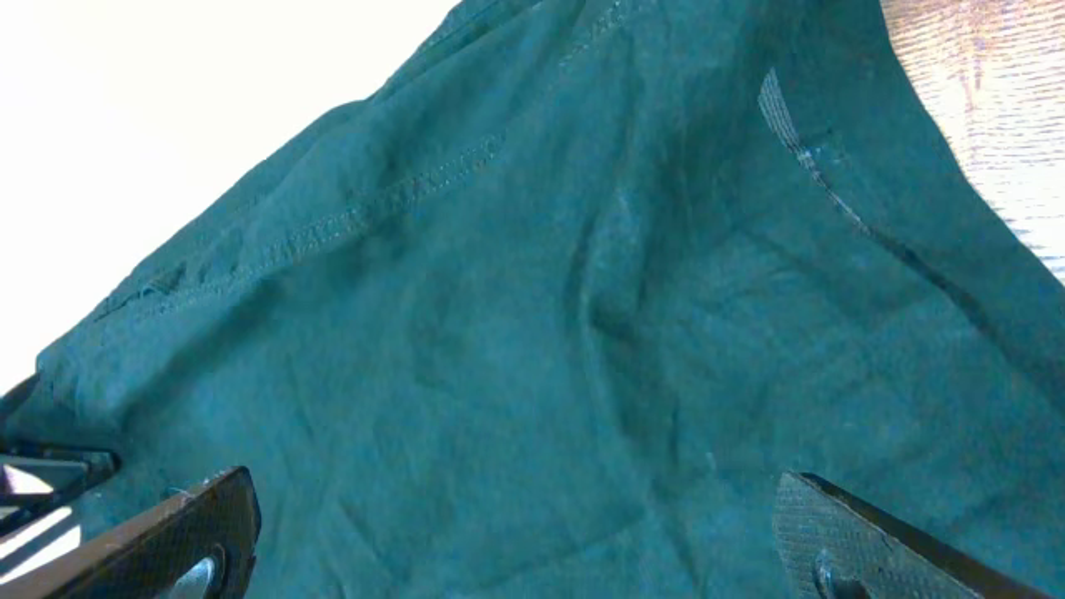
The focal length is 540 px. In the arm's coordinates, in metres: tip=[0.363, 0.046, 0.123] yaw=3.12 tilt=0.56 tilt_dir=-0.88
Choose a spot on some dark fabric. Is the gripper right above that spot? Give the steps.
Dark fabric: pixel (530, 315)
Going straight down, the gripper lands at: (654, 380)
Error right in the image ≈ -0.056 m
Error up in the image ≈ 0.025 m
Image right, in the arm's axes = (cos(yaw), sin(yaw)) = (cos(3.12), sin(3.12)) = (-1.000, 0.022)
Image up, in the arm's axes = (-sin(yaw), cos(yaw)) = (-0.022, -1.000)
Move = error right * image right + error up * image up = -0.056 * (-1.000, 0.022) + 0.025 * (-0.022, -1.000) = (0.055, -0.026) m
Goal = tip + move = (0.363, 0.046) + (0.055, -0.026) = (0.418, 0.020) m
Distance to move = sqrt(0.055^2 + (-0.026)^2) = 0.061 m
Lined up (within 0.02 m)? 0.061 >= 0.02, so no
